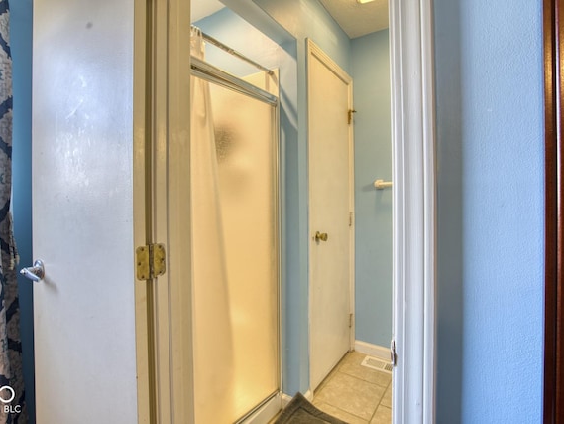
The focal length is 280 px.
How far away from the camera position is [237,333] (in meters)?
1.45

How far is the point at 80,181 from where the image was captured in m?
0.85

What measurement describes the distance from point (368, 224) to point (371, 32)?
150 centimetres

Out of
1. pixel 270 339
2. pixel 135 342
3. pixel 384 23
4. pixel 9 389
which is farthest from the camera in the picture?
pixel 384 23

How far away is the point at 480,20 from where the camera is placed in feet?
1.53

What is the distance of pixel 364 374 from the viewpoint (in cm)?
200

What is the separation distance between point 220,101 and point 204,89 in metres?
0.11

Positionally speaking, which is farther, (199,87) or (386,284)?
(386,284)

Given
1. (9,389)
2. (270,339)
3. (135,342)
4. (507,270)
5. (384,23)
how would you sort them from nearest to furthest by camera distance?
(507,270)
(135,342)
(9,389)
(270,339)
(384,23)

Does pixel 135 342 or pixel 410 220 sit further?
pixel 135 342

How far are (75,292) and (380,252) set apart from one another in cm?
197

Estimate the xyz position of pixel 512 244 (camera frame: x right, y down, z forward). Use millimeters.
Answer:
(356, 50, 439)

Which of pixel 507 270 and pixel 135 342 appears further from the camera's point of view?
pixel 135 342

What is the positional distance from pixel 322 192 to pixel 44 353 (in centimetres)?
159

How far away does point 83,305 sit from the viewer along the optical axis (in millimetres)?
845

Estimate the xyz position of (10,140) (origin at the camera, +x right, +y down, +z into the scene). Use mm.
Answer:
(-1182, -311, 1183)

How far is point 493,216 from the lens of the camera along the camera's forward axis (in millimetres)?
456

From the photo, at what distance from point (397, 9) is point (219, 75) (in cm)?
99

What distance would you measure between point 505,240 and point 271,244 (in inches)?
50.9

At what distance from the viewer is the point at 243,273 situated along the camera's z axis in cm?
148

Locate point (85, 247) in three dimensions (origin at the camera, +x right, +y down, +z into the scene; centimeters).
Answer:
(-60, 11, 83)

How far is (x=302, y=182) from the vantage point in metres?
1.67

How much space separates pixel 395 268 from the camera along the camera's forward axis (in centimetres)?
55
